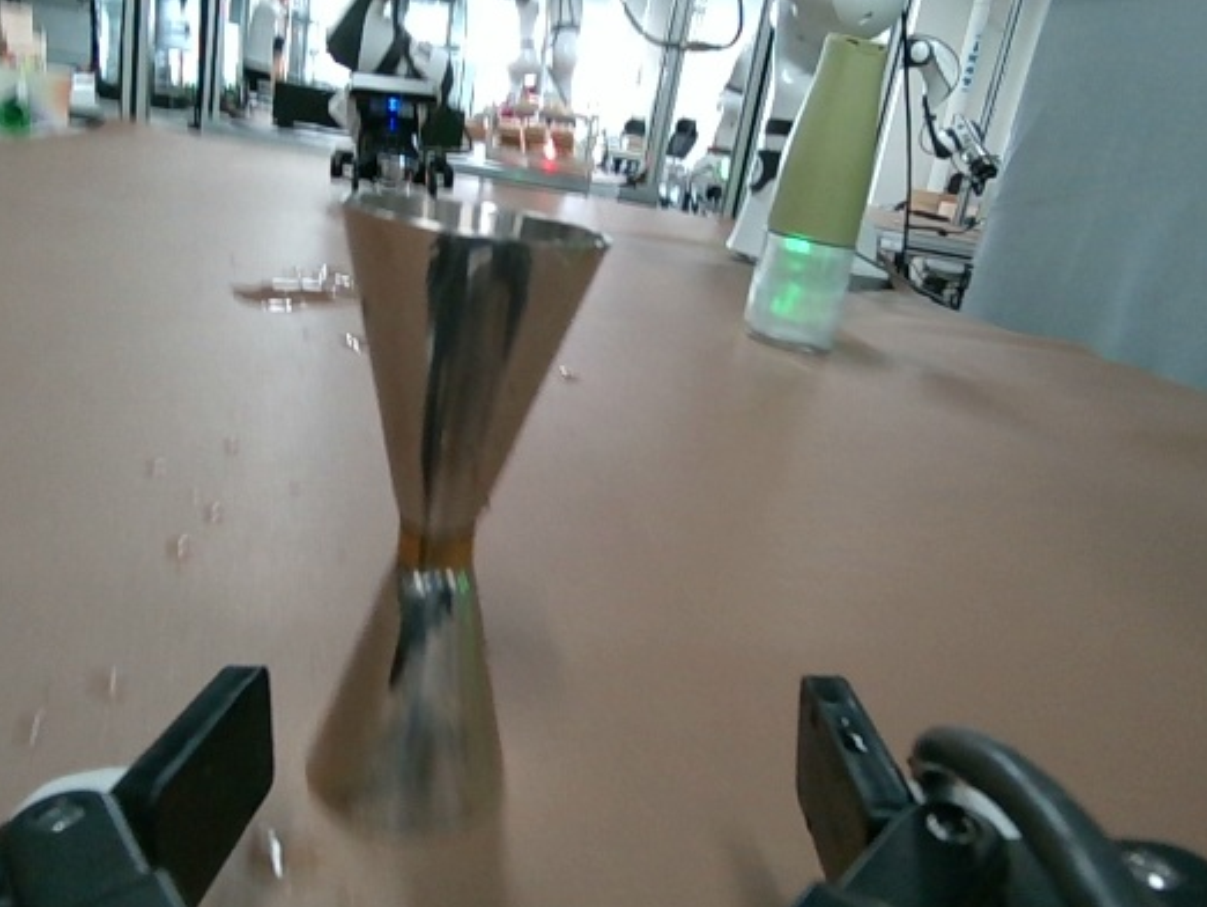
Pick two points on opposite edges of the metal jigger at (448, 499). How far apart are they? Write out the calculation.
True size ≈ 12.2 cm
Edge pixels: (415, 831), (478, 205)
Size in pixels = √((478 − 415)² + (831 − 205)²) = 629 px
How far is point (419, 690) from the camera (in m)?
0.18
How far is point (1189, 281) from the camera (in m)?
1.49
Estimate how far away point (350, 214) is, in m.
0.15
